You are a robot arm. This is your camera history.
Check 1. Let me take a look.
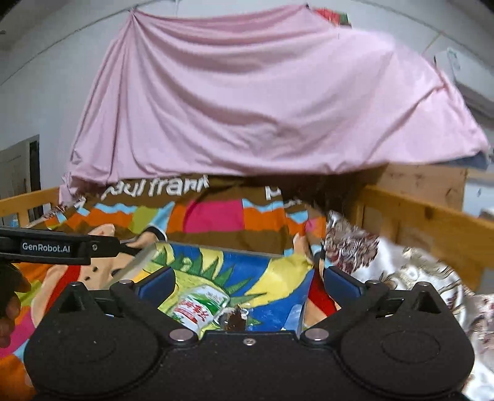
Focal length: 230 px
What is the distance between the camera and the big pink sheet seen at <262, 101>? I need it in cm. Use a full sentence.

Relative to the camera, the big pink sheet seen at <262, 101> sits at a depth of 61.0 centimeters.

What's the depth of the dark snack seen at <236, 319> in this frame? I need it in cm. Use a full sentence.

The distance between the lens and the dark snack seen at <236, 319> is 32.6 centimeters.

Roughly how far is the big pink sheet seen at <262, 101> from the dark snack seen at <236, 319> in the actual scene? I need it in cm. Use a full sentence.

Taking depth into account, the big pink sheet seen at <262, 101> and the dark snack seen at <236, 319> are 56.2 centimeters apart.

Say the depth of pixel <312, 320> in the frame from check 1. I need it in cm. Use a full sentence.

In camera coordinates, pixel <312, 320> in the frame from check 1 has a depth of 30.5 centimeters.

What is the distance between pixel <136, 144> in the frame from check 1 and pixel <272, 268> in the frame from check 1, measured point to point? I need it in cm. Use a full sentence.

In the real scene, pixel <136, 144> in the frame from check 1 and pixel <272, 268> in the frame from check 1 are separated by 70.1 centimeters, point to point.

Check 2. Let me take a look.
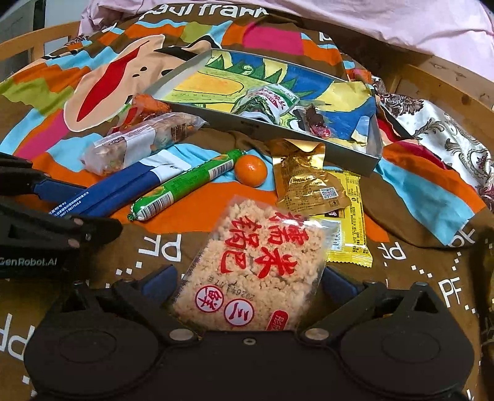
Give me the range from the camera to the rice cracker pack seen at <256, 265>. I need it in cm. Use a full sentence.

The rice cracker pack seen at <256, 265> is at a depth of 12.5 centimeters.

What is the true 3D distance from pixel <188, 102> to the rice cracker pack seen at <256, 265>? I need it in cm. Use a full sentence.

The segment joining pixel <188, 102> and the rice cracker pack seen at <256, 265> has a length of 31.7 centimeters.

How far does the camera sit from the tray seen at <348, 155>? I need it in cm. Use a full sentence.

The z-distance from the camera to the tray seen at <348, 155> is 25.3 centimeters.

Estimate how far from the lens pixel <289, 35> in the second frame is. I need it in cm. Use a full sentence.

In camera coordinates, pixel <289, 35> in the second frame has a depth of 44.5 centimeters.

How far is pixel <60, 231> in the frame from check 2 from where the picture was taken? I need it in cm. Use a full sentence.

Relative to the camera, pixel <60, 231> in the frame from check 2 sits at a depth of 9.5 centimeters.

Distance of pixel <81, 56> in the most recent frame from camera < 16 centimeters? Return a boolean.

False

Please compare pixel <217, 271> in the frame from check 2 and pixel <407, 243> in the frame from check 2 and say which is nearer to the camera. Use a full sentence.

Looking at pixel <217, 271> in the frame from check 2 and pixel <407, 243> in the frame from check 2, what sits nearer the lens is pixel <217, 271> in the frame from check 2.

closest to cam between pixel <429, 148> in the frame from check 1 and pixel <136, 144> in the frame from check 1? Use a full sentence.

Of pixel <429, 148> in the frame from check 1 and pixel <136, 144> in the frame from check 1, the shallower in depth is pixel <429, 148> in the frame from check 1.

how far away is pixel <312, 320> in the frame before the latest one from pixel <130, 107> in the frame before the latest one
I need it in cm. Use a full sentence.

As the crow flies, pixel <130, 107> in the frame before the latest one to pixel <312, 320> in the frame before the latest one is 99.8 centimeters.

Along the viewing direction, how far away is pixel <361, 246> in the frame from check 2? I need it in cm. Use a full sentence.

Relative to the camera, pixel <361, 246> in the frame from check 2 sits at a depth of 15.9 centimeters.

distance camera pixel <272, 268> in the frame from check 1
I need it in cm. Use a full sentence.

Pixel <272, 268> in the frame from check 1 appears at a camera distance of 43.3 centimeters.

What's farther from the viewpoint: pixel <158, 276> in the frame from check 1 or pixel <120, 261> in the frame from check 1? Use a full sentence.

Of pixel <158, 276> in the frame from check 1 and pixel <120, 261> in the frame from check 1, the more distant from the viewpoint is pixel <120, 261> in the frame from check 1.

